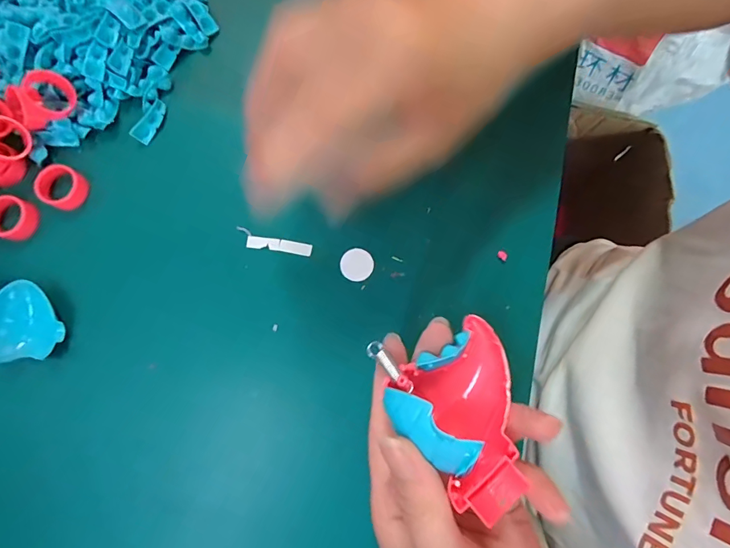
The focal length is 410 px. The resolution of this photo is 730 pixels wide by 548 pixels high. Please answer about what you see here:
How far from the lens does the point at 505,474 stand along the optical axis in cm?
15.9

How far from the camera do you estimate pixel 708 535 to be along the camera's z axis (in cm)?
19.7

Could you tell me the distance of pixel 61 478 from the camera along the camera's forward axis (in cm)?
38.5

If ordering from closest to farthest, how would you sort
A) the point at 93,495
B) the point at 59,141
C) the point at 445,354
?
the point at 445,354 → the point at 59,141 → the point at 93,495

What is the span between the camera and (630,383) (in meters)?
0.268

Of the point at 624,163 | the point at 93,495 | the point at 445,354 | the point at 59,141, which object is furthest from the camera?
the point at 624,163

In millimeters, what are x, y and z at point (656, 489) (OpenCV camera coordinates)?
(161, 119, 227)

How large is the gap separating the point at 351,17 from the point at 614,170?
2.621 ft

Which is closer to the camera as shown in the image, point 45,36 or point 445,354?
point 445,354

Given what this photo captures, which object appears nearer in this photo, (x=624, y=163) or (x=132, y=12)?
(x=132, y=12)

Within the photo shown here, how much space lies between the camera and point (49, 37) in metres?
0.250

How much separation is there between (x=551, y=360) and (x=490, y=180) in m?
0.169

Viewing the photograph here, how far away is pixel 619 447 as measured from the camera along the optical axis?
0.827ft

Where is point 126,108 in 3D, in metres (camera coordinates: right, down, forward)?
(-0.154, -0.106, 0.263)

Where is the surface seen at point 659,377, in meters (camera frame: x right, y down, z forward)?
(0.174, 0.061, 0.242)

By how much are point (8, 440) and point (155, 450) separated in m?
0.152

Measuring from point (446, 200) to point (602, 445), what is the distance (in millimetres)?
183

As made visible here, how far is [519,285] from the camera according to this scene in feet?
0.828

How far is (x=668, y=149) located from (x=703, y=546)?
653mm

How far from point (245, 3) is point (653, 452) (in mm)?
423

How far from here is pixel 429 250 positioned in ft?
0.834

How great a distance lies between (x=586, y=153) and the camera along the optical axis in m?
0.907

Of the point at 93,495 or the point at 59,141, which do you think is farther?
the point at 93,495
